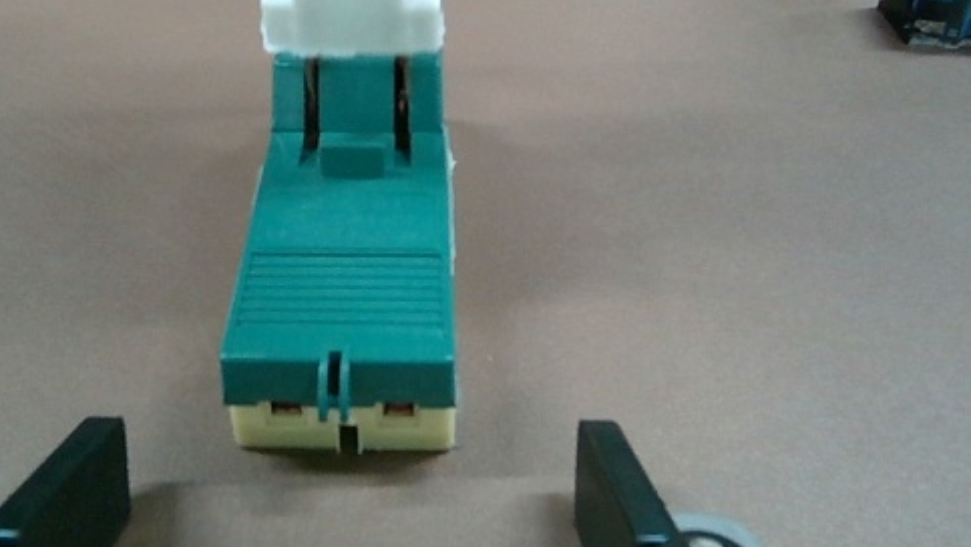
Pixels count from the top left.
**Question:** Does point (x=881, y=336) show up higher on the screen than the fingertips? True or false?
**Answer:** True

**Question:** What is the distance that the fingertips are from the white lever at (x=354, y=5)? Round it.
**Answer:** 0.10 m

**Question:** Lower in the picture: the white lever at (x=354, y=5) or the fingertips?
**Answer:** The fingertips

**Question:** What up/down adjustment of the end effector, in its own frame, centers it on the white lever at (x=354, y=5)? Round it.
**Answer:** Up: 0.10 m

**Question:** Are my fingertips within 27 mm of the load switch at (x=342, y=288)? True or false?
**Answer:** False

